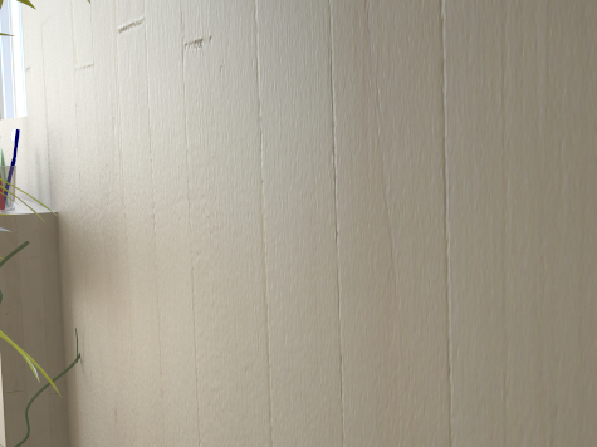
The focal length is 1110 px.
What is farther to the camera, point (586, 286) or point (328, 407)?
point (328, 407)

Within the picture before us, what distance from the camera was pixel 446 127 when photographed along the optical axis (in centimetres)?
74

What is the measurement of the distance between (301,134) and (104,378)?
1048 mm

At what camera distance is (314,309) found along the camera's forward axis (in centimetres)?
98

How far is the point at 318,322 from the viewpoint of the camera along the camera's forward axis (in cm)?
98

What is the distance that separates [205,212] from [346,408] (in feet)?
1.35

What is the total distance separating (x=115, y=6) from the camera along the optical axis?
1650mm

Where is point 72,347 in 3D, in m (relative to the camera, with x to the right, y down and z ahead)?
(-0.46, 0.25, 2.22)

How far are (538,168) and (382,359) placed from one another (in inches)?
10.3

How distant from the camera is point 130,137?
161cm

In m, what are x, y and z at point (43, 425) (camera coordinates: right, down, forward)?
(-0.54, 0.42, 2.31)

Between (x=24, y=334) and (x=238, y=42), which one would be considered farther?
(x=24, y=334)

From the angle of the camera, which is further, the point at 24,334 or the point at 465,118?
the point at 24,334

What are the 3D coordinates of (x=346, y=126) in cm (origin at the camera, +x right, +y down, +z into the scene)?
(4, -8, 89)

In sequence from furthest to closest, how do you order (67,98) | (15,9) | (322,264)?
(15,9)
(67,98)
(322,264)

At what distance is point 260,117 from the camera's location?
1081mm

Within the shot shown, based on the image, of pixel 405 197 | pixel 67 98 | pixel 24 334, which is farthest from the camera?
pixel 24 334

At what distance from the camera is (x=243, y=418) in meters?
1.20

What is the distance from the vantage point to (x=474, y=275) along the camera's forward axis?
0.72 meters

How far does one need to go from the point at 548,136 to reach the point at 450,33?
13cm

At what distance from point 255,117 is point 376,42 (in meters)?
0.28

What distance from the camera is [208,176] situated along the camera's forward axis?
1260 mm

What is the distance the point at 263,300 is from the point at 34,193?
5.23ft
